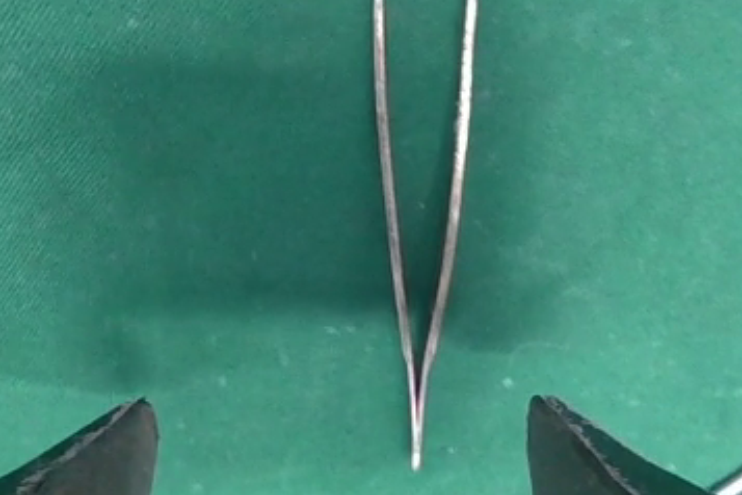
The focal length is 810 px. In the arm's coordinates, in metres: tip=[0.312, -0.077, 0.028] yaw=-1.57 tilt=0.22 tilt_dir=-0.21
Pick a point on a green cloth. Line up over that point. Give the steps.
Green cloth: at (44, 171)
Going straight down, the gripper lands at: (341, 359)
Offset right in the image ≈ -0.047 m
Offset up in the image ≈ 0.044 m
Image right, in the arm's axes = (cos(yaw), sin(yaw)) = (cos(-1.57), sin(-1.57)) = (0.001, -1.000)
Image up, in the arm's axes = (-sin(yaw), cos(yaw)) = (1.000, 0.001)
Move = offset right × image right + offset up × image up = -0.047 × (0.001, -1.000) + 0.044 × (1.000, 0.001) = (0.044, 0.047) m
Goal = tip + move = (0.312, -0.077) + (0.044, 0.047) = (0.356, -0.030) m
Length of the move = √(0.044² + 0.047²) = 0.064 m
Lined up already (within 0.02 m)? 0.064 ≥ 0.02, so no
